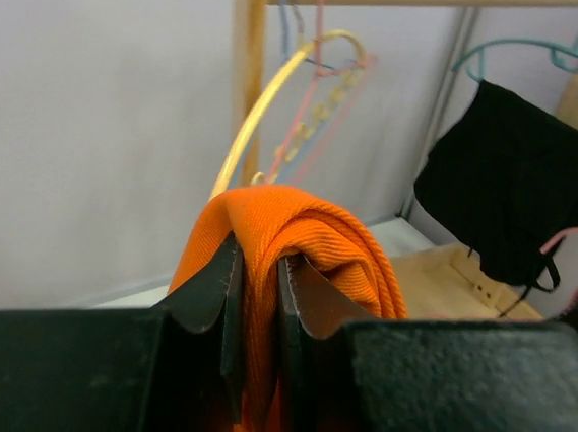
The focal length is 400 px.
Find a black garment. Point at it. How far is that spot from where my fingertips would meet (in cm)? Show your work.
Where the fingertips would meet: pixel (260, 240), depth ≈ 14.9 cm
Black garment: pixel (498, 181), depth ≈ 58.3 cm
Forward = object depth - fingertip depth = 58.3 - 14.9 = 43.4 cm
Right of the fingertips ≈ 35.5 cm
Down from the fingertips ≈ -3.1 cm
Total distance = sqrt(forward^2 + right^2 + down^2) = sqrt(43.4^2 + 35.5^2 + (-3.1)^2) = 56.2 cm
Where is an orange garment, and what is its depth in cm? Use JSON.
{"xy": [276, 221], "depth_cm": 10.9}
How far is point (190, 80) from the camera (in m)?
0.619
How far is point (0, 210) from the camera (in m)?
0.587
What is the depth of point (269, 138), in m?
0.745
